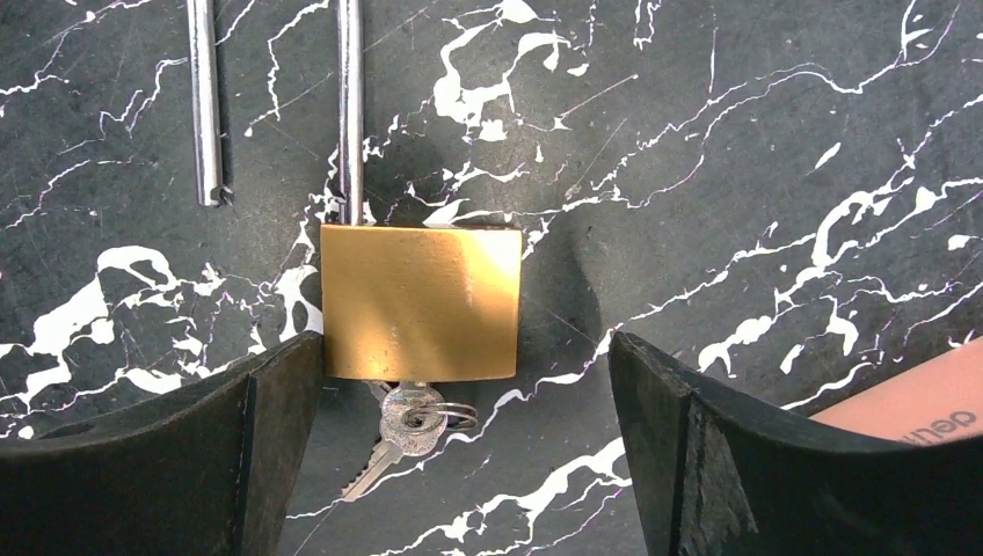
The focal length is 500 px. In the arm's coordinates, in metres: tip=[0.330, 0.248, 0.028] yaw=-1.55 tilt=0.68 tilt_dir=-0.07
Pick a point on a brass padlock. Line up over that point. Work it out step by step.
Brass padlock: at (420, 302)
Where the gripper would land: (465, 342)
Gap right in the picture ≈ -0.013 m
Gap up in the picture ≈ 0.013 m
Picture right, in the arm's axes = (cos(yaw), sin(yaw)) = (cos(-1.55), sin(-1.55)) = (0.021, -1.000)
Picture up, in the arm's axes = (-sin(yaw), cos(yaw)) = (1.000, 0.021)
Move = gap right * picture right + gap up * picture up = -0.013 * (0.021, -1.000) + 0.013 * (1.000, 0.021) = (0.013, 0.013) m
Target = tip + move = (0.330, 0.248) + (0.013, 0.013) = (0.343, 0.261) m
Distance to move = sqrt(0.013^2 + 0.013^2) = 0.018 m
Lined up already (within 0.02 m)? 0.018 < 0.02, so yes
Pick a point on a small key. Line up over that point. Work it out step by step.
Small key: at (400, 431)
Where the gripper would land: (465, 342)
Gap right in the picture ≈ -0.021 m
Gap up in the picture ≈ -0.033 m
Picture right, in the arm's axes = (cos(yaw), sin(yaw)) = (cos(-1.55), sin(-1.55)) = (0.021, -1.000)
Picture up, in the arm's axes = (-sin(yaw), cos(yaw)) = (1.000, 0.021)
Move = gap right * picture right + gap up * picture up = -0.021 * (0.021, -1.000) + (-0.033) * (1.000, 0.021) = (-0.033, 0.020) m
Target = tip + move = (0.330, 0.248) + (-0.033, 0.020) = (0.297, 0.268) m
Distance to move = sqrt((-0.033)^2 + 0.020^2) = 0.039 m
Lined up already (within 0.02 m)? 0.039 >= 0.02, so no
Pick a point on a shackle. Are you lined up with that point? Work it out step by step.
Shackle: at (348, 104)
Where the gripper would land: (465, 342)
Gap right in the picture ≈ -0.031 m
Gap up in the picture ≈ 0.068 m
Picture right, in the arm's axes = (cos(yaw), sin(yaw)) = (cos(-1.55), sin(-1.55)) = (0.021, -1.000)
Picture up, in the arm's axes = (-sin(yaw), cos(yaw)) = (1.000, 0.021)
Move = gap right * picture right + gap up * picture up = -0.031 * (0.021, -1.000) + 0.068 * (1.000, 0.021) = (0.067, 0.032) m
Target = tip + move = (0.330, 0.248) + (0.067, 0.032) = (0.397, 0.280) m
Distance to move = sqrt(0.067^2 + 0.032^2) = 0.074 m
Lined up (within 0.02 m)? 0.074 >= 0.02, so no
